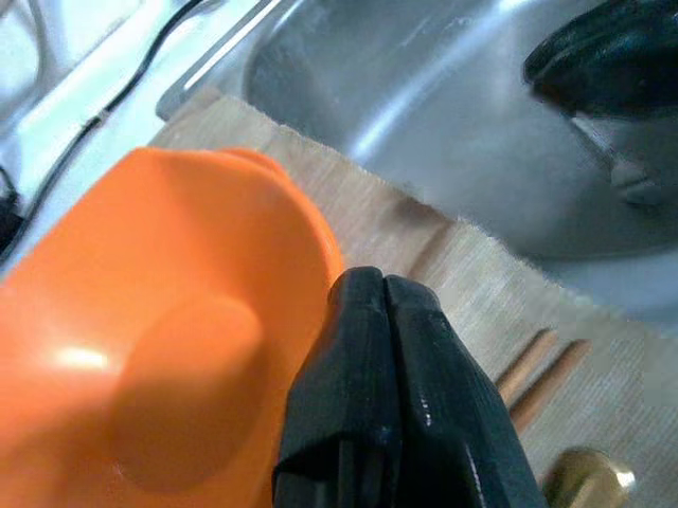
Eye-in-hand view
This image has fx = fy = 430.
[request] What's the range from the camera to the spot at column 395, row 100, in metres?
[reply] About 0.490 m.
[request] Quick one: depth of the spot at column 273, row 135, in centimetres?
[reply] It's about 26.7 cm away.
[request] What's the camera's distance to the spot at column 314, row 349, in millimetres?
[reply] I'd estimate 74 mm.
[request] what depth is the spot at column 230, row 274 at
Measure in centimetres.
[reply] Roughly 21.1 cm from the viewpoint.
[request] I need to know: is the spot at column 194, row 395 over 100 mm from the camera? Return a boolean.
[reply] True
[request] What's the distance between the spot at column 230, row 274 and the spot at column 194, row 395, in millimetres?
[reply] My estimate is 59 mm.
